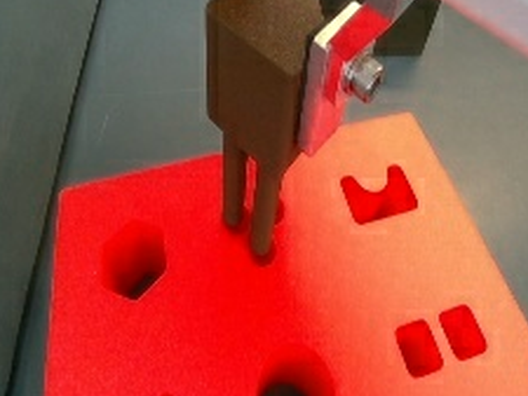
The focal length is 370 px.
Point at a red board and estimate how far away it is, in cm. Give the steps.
Location: (400, 329)
Endpoints: (55, 287), (505, 287)
Span in pixels = 505 - 55 = 450 px
Actual span: about 23.4 cm
Distance from the camera = focal length * actual span / span in pixels = 370 * 23.4 / 450 = 19.2 cm
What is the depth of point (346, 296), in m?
0.187
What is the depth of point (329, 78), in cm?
11.3
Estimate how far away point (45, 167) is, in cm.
26.8
